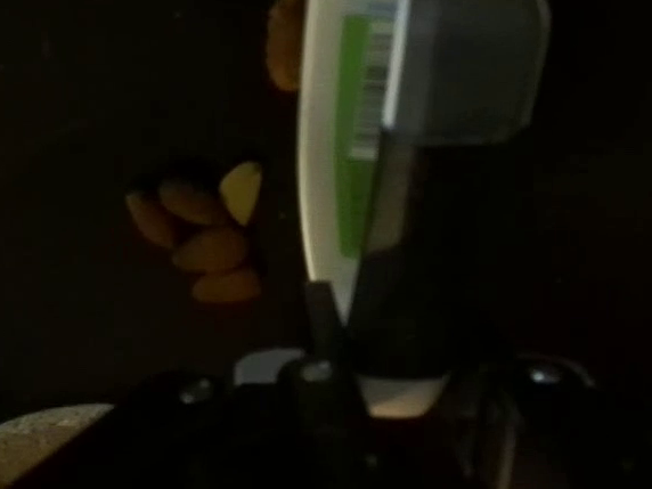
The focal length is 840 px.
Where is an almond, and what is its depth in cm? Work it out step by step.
Position in the image: (216, 251)
Edges: (176, 250), (247, 250)
Apparent span = 247 - 176 = 71 px
Real span ≈ 1.8 cm
Depth = focal length * real span / apparent span = 840 * 1.8 / 71 = 21.3 cm
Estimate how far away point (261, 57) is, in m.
0.181
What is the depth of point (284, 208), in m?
0.201
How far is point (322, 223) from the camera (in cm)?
16.4
